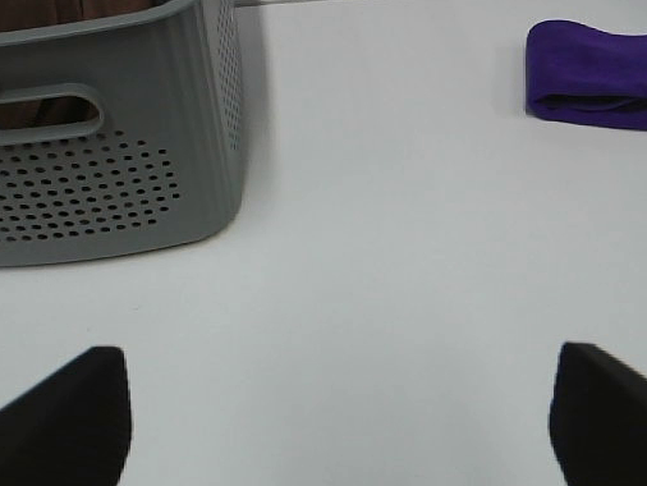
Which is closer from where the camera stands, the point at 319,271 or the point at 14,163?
the point at 14,163

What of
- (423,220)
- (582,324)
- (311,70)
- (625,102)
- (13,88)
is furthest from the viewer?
(311,70)

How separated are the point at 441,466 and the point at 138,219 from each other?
248 millimetres

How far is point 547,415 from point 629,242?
15.6 cm

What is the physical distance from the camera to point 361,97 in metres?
0.571

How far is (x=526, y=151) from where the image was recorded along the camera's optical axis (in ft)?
1.698

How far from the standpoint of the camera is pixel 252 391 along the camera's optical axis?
392 mm

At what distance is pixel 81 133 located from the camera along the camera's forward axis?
1.178 ft

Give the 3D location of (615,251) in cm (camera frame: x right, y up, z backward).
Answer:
(20.9, -0.6, -44.9)

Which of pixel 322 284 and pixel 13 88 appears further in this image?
pixel 322 284

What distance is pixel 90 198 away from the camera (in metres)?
0.406

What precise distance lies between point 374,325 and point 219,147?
0.507 ft

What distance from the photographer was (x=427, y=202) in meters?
0.486

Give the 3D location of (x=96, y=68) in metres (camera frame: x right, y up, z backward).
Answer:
(-0.118, 0.091, -0.332)

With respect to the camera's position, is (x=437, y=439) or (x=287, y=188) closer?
(x=437, y=439)

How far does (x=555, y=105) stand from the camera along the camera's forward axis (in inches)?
21.44

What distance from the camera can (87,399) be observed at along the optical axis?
103 millimetres

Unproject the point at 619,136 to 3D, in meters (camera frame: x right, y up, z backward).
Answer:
(0.248, 0.090, -0.524)

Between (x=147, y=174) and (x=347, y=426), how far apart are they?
0.646 feet

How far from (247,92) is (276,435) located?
1.078ft

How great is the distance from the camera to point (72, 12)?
1.578 ft

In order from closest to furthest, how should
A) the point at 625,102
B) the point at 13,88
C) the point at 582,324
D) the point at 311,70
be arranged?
the point at 13,88 → the point at 582,324 → the point at 625,102 → the point at 311,70

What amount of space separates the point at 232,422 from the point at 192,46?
217mm
